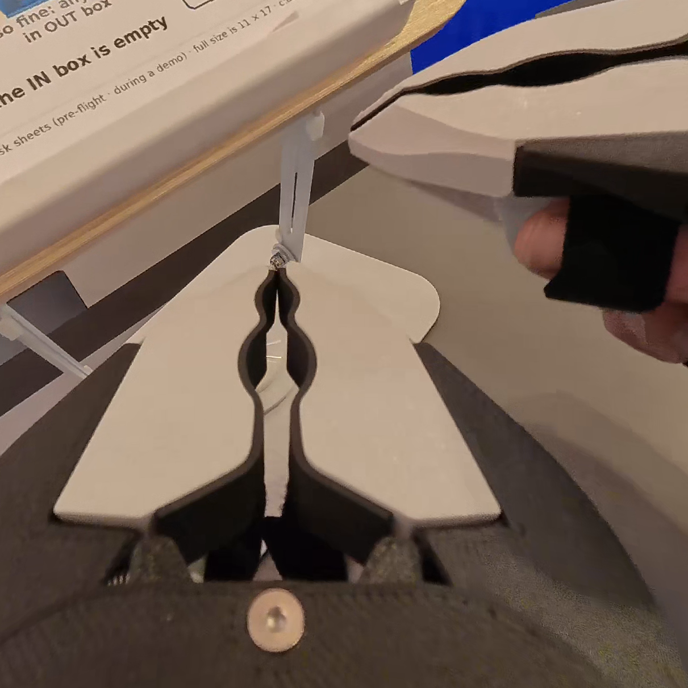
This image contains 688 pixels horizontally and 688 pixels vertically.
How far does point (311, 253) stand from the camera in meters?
0.328

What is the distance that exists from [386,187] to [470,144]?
263mm

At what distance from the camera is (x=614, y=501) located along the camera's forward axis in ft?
0.714

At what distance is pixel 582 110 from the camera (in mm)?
108

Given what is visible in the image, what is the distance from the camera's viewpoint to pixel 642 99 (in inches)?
4.12

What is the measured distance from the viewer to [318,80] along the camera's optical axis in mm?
148

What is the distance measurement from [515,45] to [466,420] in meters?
0.109

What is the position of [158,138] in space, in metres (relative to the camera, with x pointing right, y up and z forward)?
(-0.050, 0.055, 0.112)

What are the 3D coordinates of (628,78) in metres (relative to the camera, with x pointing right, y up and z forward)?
(0.062, 0.060, 0.109)

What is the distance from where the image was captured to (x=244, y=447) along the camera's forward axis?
0.238 feet

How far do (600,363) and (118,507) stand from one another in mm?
250

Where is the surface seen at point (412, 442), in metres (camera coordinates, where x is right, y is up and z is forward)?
(0.010, -0.015, 0.077)

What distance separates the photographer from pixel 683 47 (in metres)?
0.114

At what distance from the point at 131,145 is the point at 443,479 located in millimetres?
106

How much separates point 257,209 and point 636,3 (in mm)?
293

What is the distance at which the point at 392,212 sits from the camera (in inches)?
13.64

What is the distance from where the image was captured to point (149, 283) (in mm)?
339
